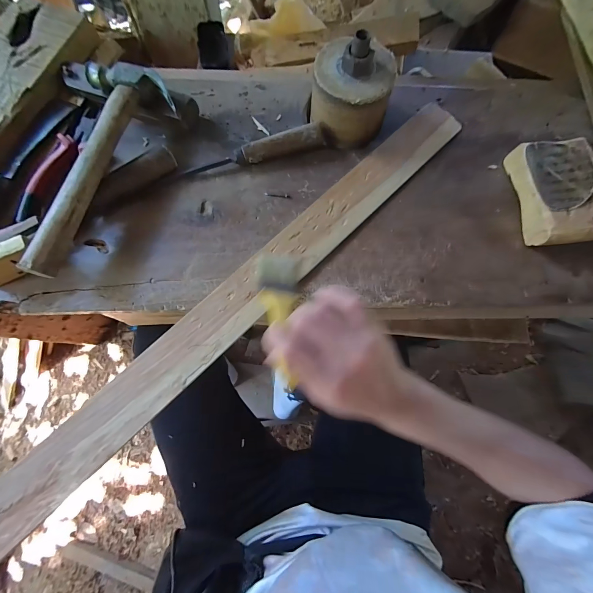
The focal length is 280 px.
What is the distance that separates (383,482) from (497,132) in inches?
23.27

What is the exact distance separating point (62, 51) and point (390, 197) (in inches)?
19.46

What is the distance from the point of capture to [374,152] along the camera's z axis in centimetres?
39.5

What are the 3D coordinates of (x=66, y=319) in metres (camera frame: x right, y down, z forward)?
(-0.725, 0.074, 0.894)

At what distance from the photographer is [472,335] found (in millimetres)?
435

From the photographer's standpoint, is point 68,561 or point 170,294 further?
point 68,561

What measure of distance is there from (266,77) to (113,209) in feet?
1.014

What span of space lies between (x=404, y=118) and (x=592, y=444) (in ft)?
4.075

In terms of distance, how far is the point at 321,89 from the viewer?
343 mm

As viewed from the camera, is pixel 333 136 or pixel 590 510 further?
pixel 333 136

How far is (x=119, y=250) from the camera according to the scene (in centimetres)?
36.6

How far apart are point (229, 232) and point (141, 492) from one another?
1.058 meters

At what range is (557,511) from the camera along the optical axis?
26.3 centimetres

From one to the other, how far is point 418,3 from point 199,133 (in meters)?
1.403

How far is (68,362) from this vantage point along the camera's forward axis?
45.39 inches

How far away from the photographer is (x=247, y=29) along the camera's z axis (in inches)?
21.83

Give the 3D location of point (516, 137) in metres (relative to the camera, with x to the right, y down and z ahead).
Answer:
(0.315, -0.227, 0.405)

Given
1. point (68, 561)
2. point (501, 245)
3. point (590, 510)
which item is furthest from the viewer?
point (68, 561)

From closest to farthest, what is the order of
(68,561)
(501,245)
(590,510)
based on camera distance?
(590,510) < (501,245) < (68,561)

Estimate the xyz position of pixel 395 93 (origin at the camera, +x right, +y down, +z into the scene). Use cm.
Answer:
(14.6, -30.0, 41.8)

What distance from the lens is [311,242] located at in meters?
0.359

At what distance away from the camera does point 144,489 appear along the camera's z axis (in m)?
0.963

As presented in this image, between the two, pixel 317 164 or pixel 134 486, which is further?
pixel 134 486
